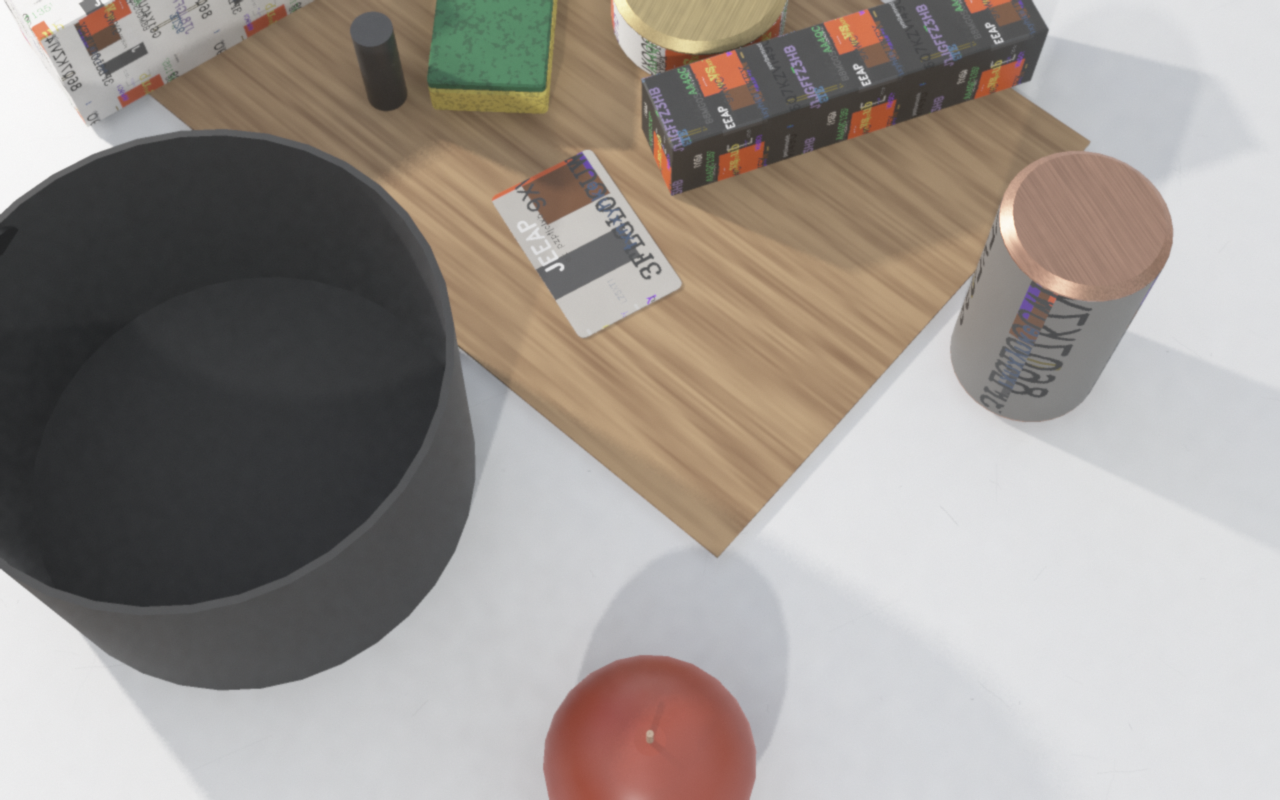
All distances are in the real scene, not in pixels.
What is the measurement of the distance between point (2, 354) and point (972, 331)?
0.400 meters

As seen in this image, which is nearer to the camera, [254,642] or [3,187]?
[254,642]

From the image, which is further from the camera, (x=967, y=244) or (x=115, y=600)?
(x=967, y=244)

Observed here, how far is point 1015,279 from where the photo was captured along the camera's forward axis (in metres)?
0.630

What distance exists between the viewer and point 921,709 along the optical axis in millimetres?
671

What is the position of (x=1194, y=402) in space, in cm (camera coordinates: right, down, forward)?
(24.5, 0.1, 72.8)

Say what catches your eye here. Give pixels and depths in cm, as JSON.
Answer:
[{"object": "box", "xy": [833, 84], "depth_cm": 74.5}, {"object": "cylinder", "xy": [379, 60], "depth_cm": 75.3}]

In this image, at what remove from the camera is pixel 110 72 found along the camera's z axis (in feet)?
2.513

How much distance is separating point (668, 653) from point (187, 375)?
24.7 cm

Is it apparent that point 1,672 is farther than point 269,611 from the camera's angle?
Yes

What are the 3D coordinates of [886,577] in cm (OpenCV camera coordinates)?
(10.4, 7.5, 69.5)

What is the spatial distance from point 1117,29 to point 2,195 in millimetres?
543

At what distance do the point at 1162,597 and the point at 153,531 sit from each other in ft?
1.402

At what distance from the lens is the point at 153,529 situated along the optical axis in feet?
2.298

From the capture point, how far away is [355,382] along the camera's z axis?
0.729 metres

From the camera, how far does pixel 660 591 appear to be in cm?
69.3

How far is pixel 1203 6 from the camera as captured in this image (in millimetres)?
817

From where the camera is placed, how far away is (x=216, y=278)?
746mm
